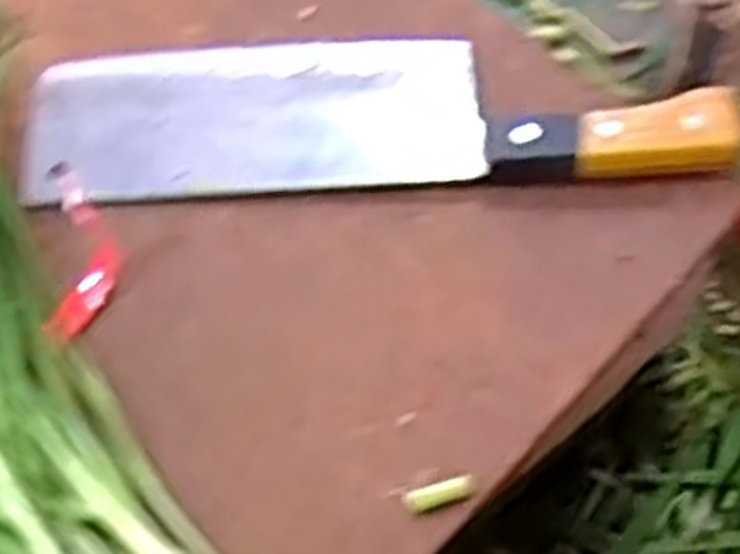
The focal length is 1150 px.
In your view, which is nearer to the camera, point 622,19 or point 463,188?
point 463,188

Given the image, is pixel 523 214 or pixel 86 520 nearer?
pixel 86 520

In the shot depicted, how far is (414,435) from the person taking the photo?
0.393 meters

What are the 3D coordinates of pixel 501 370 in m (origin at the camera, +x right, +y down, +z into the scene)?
(0.046, 0.033, 0.404)

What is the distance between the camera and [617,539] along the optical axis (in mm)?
687

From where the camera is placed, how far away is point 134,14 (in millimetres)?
485

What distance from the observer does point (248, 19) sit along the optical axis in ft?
1.577

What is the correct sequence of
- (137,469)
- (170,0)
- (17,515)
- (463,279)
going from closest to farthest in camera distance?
(17,515) → (137,469) → (463,279) → (170,0)

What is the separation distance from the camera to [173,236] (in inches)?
16.90

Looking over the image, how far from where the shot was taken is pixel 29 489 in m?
0.359

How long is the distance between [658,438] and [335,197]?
397 millimetres

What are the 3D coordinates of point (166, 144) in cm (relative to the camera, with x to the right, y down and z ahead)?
(-7.9, -5.2, 45.1)

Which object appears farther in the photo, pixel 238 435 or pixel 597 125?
pixel 597 125

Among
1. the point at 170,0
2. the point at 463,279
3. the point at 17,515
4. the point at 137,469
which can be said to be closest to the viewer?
the point at 17,515

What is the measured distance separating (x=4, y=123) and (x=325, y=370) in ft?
0.543

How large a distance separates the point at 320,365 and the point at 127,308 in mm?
72

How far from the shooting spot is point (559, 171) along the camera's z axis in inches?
16.89

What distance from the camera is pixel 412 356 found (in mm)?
405

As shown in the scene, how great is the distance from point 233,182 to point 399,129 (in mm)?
67

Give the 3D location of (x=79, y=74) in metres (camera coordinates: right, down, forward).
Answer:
(-0.117, -0.082, 0.466)

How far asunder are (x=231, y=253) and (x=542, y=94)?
5.48 inches

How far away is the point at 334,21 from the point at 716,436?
16.51 inches

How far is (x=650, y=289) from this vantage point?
0.422 m
